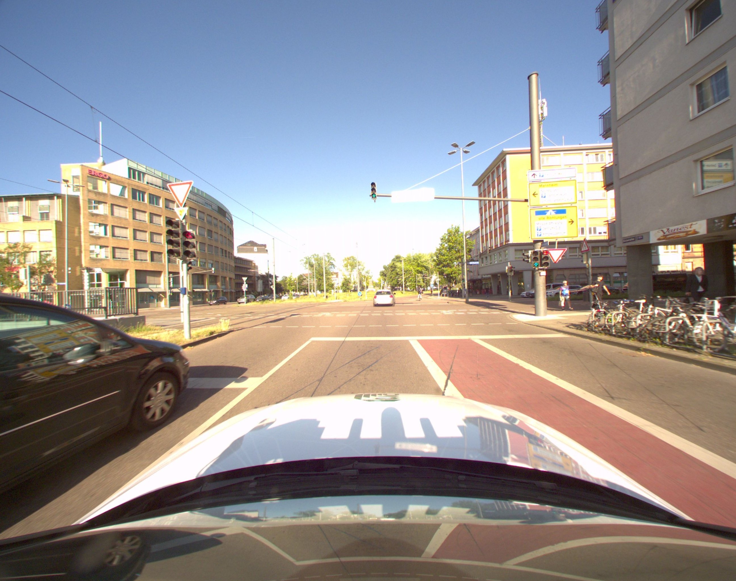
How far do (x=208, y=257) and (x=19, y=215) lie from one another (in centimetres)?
2864

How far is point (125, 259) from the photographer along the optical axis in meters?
51.1

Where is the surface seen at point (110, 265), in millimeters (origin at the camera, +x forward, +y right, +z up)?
(44632, -42492, 3785)

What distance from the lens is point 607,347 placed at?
6.84 m

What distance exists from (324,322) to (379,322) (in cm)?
253

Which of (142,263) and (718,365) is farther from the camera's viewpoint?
(142,263)

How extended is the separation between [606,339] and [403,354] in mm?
5672

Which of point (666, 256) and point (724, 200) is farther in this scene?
point (666, 256)

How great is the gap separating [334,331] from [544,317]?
939 centimetres

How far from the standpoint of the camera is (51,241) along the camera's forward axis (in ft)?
152

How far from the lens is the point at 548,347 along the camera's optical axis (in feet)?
22.5

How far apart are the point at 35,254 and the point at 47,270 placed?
3.52 metres

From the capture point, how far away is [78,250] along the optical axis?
163 feet

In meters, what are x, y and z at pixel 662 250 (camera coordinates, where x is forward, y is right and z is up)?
(41.93, 44.07, 5.81)

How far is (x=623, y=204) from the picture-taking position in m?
13.0

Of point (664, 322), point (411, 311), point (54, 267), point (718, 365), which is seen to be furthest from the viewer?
point (54, 267)

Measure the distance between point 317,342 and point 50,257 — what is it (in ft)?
204

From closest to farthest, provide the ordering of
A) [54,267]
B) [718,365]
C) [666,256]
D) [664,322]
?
[718,365]
[664,322]
[666,256]
[54,267]

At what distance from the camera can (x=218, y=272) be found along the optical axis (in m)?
68.2

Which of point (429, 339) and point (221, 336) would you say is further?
point (221, 336)

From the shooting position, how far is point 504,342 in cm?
756

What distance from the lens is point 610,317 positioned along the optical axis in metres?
8.01

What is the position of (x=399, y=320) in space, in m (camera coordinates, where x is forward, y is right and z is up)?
(12.93, 1.22, -1.46)
